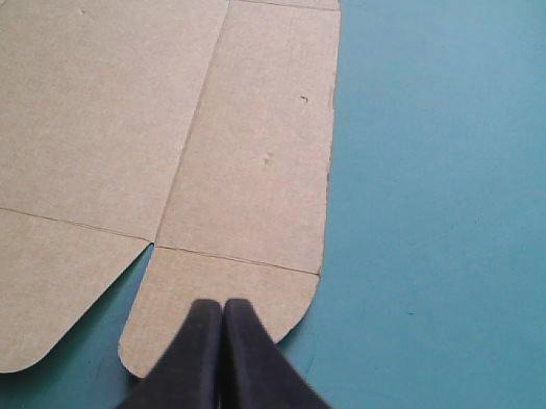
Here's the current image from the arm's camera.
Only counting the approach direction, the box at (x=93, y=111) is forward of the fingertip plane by 25.7 centimeters.
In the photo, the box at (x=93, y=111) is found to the left of the gripper.
